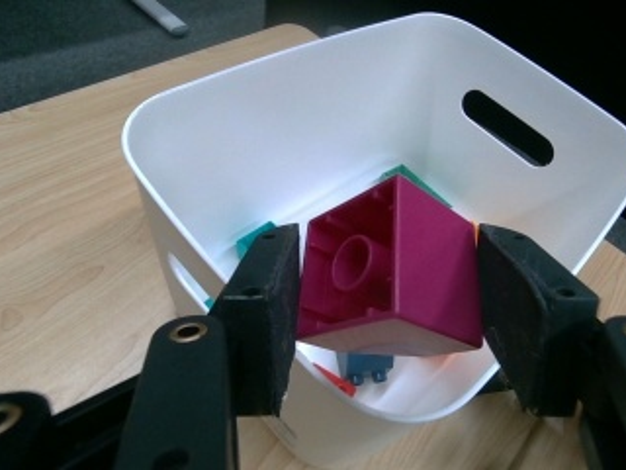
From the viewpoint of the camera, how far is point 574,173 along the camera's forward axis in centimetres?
28.4

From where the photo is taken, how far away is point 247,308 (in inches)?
2.80

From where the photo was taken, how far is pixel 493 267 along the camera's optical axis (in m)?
0.086

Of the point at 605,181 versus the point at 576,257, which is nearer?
the point at 576,257

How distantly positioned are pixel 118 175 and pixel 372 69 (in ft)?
0.710

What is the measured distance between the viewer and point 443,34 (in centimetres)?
30.4

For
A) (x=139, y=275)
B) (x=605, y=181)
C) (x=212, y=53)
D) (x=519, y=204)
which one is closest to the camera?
(x=605, y=181)

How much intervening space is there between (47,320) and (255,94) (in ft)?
0.626

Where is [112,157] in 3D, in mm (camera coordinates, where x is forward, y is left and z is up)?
(362, 164, 64)

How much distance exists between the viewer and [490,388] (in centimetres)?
27.8

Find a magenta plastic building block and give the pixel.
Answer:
(392,271)

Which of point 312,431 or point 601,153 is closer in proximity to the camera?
point 312,431

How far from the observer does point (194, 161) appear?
0.234 metres

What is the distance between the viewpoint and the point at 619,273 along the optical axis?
1.239 ft

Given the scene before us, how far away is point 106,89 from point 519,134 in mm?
1195

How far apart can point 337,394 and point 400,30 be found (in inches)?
9.90

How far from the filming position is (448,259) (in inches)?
3.48

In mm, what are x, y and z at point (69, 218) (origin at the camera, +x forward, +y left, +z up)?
(322, 176, 12)
